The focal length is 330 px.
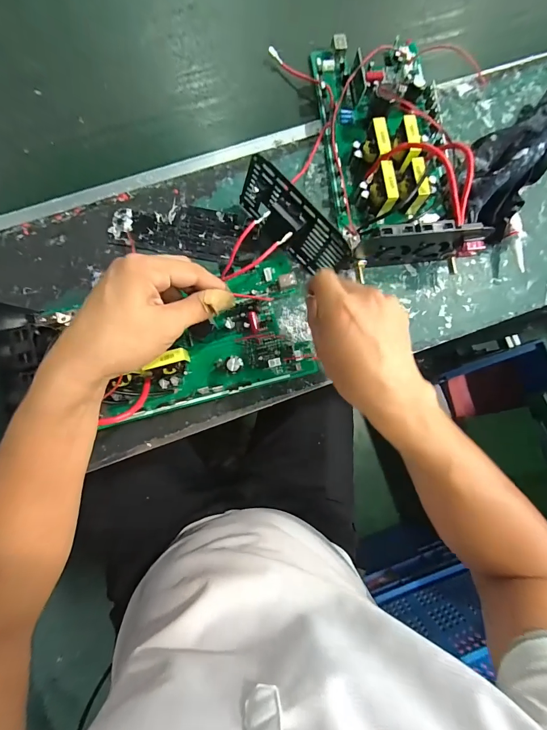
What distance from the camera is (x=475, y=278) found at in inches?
14.95

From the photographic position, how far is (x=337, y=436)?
0.550 m

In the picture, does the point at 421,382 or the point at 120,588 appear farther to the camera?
the point at 120,588

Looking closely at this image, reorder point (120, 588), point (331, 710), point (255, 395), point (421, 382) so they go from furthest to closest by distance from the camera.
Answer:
point (120, 588), point (255, 395), point (421, 382), point (331, 710)

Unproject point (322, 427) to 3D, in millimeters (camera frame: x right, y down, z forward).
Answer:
(79, 101, 541)

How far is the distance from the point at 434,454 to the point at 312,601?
172mm

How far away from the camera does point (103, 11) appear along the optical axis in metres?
0.567

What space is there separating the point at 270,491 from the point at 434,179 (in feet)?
1.485

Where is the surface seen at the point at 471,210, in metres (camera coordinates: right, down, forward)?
(0.196, -0.153, 0.331)

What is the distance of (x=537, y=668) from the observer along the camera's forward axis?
0.721 feet

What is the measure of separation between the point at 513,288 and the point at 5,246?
563mm

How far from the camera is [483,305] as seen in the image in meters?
0.379

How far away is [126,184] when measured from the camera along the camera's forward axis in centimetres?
37.0

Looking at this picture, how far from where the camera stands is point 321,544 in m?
0.414

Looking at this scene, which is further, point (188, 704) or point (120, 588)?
point (120, 588)

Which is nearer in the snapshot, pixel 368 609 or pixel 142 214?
pixel 368 609

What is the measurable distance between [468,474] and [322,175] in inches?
13.31

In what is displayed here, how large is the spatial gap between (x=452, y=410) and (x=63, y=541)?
3.169 ft

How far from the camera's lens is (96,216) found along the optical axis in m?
0.367

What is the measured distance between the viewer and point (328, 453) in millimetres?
539

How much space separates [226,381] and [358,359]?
15.5 cm

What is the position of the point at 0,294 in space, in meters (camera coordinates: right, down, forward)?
(-0.288, -0.074, 0.353)

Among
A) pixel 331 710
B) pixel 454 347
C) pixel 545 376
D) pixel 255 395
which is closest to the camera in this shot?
pixel 331 710
